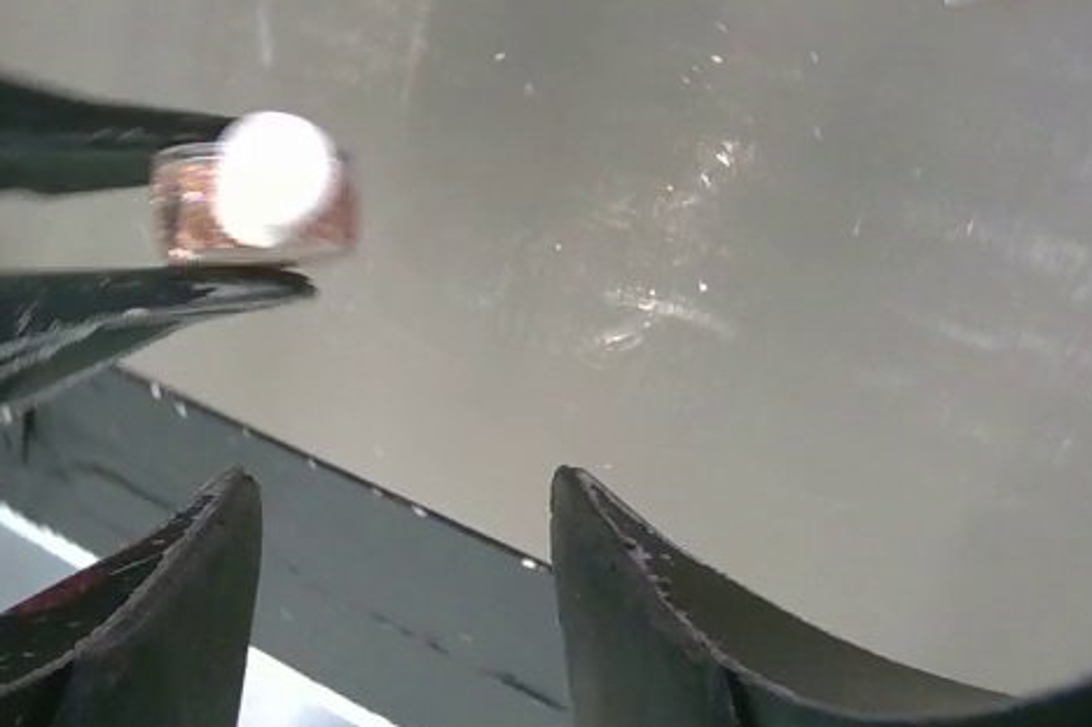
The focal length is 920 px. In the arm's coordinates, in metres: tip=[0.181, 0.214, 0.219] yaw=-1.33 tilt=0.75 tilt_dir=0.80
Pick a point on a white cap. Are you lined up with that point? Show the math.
White cap: at (277, 181)
Spot straight below the gripper: (668, 282)
Offset right in the picture ≈ -0.012 m
Offset up in the picture ≈ 0.048 m
Picture right, in the arm's axes = (cos(yaw), sin(yaw)) = (cos(-1.33), sin(-1.33)) = (0.238, -0.971)
Picture up, in the arm's axes = (-sin(yaw), cos(yaw)) = (0.971, 0.238)
Move = offset right × picture right + offset up × picture up = -0.012 × (0.238, -0.971) + 0.048 × (0.971, 0.238) = (0.044, 0.023) m
Goal = tip + move = (0.181, 0.214) + (0.044, 0.023) = (0.225, 0.237) m
Length of the move = √(0.044² + 0.023²) = 0.050 m
Lined up (within 0.02 m)? 0.050 ≥ 0.02, so no
